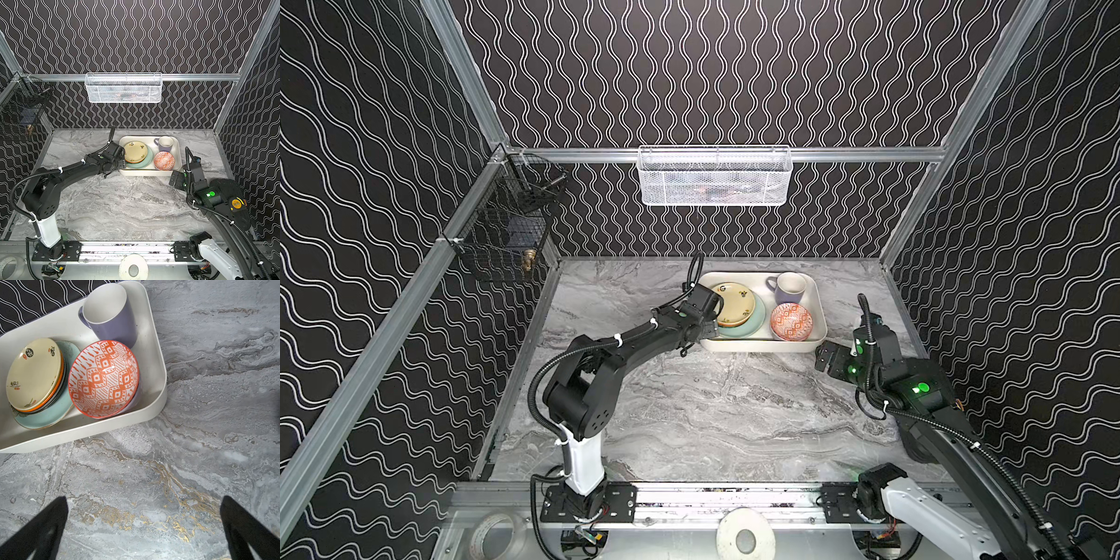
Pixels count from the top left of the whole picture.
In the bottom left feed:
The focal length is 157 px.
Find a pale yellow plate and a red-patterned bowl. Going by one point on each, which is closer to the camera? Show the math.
Pale yellow plate: pixel (34, 373), depth ≈ 34.7 cm
Red-patterned bowl: pixel (103, 378), depth ≈ 29.4 cm
Comparison: 29.4 < 34.7
Answer: red-patterned bowl
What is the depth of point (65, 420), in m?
0.341
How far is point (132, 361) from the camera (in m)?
0.248
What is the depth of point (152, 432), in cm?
28.8
